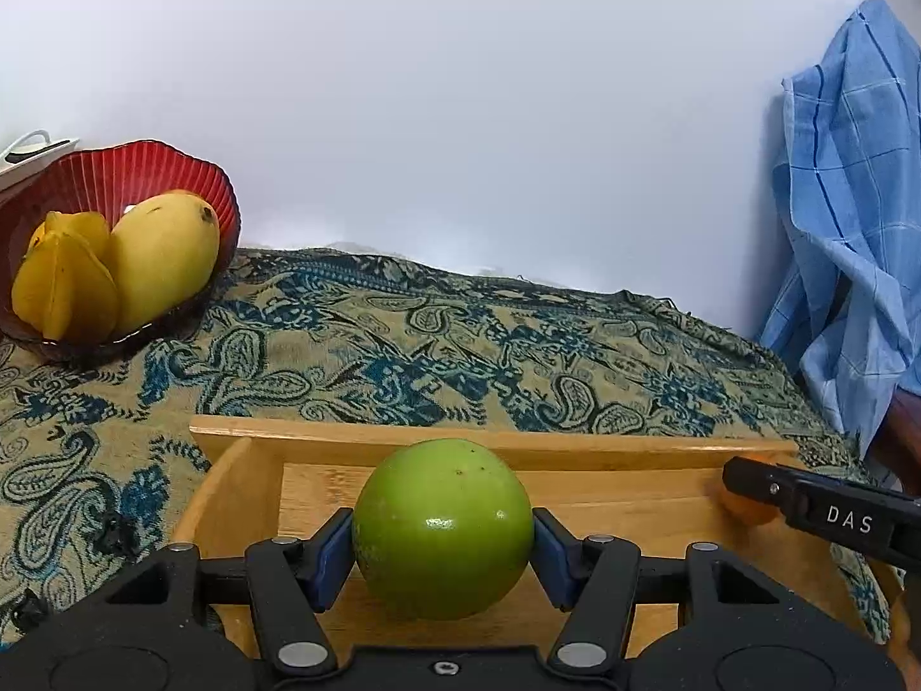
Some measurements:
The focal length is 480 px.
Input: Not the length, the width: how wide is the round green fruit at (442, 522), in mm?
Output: Approximately 51 millimetres
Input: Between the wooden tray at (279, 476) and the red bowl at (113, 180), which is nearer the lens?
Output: The wooden tray
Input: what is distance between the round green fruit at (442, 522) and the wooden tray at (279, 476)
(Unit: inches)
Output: Approximately 4.1 inches
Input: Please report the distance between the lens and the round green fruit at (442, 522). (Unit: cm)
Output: Approximately 12.1 centimetres
